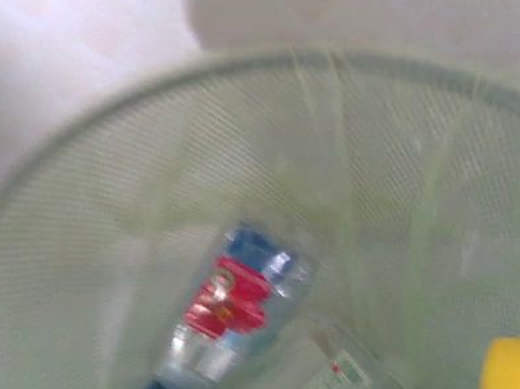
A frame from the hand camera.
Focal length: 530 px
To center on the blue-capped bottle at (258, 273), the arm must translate right.
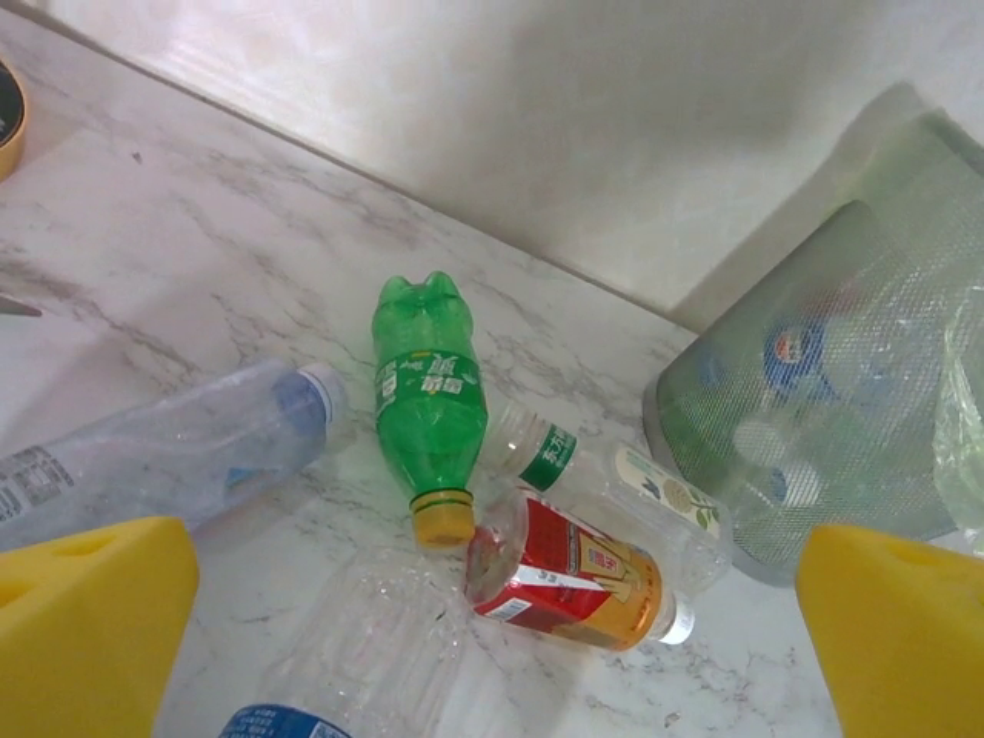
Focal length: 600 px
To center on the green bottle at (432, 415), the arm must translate left.
